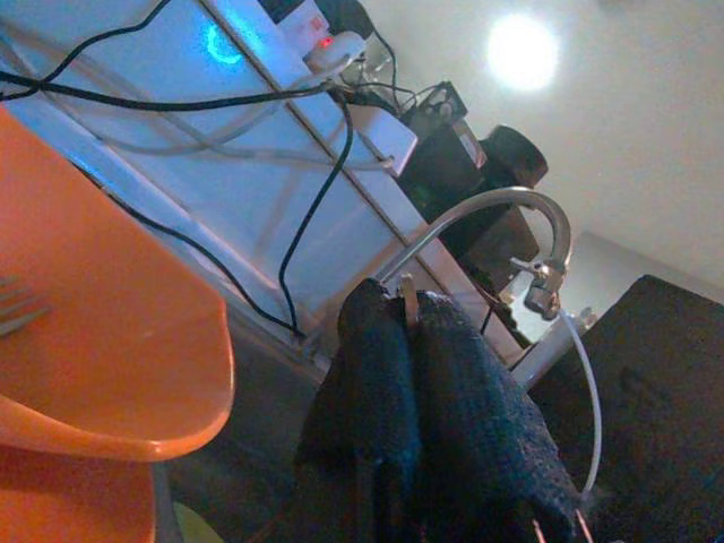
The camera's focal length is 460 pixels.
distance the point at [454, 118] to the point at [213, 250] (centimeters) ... 43.0
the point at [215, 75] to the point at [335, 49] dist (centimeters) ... 13.1
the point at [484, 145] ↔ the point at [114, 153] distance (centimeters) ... 59.8
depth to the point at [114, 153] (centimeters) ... 45.0
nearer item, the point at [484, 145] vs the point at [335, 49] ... point at [335, 49]
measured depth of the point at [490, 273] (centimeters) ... 76.3
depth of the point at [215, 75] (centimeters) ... 45.2
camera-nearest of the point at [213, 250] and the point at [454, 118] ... point at [213, 250]
